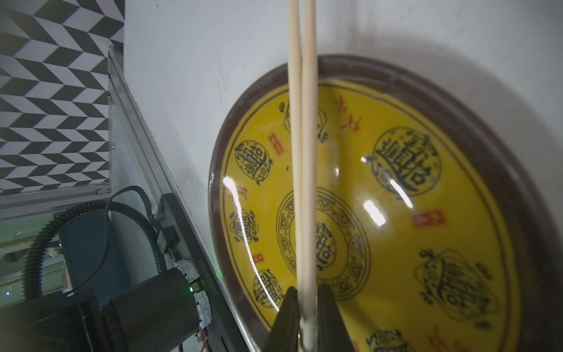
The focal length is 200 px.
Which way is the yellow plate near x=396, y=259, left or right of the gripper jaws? right
